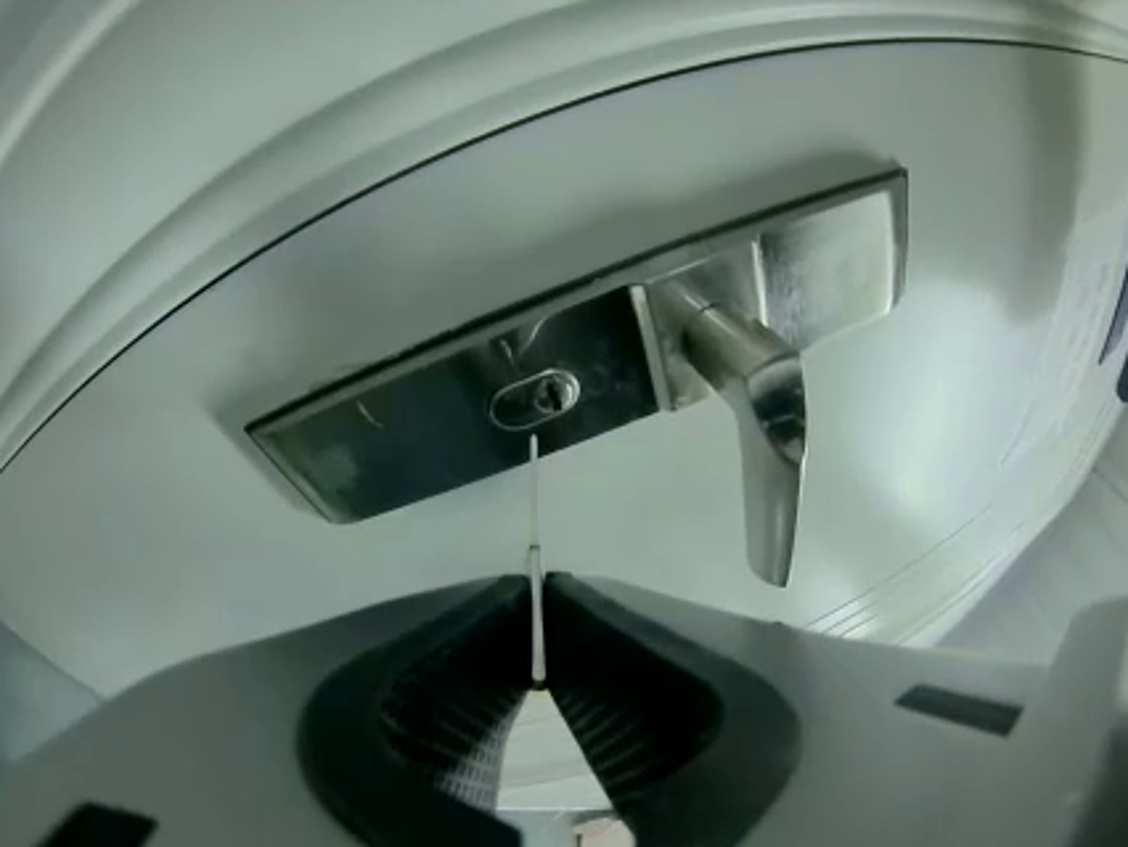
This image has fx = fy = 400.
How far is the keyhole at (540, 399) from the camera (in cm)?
17.1
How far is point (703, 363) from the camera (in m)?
0.15
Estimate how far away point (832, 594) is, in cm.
32.9
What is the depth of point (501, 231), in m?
0.14
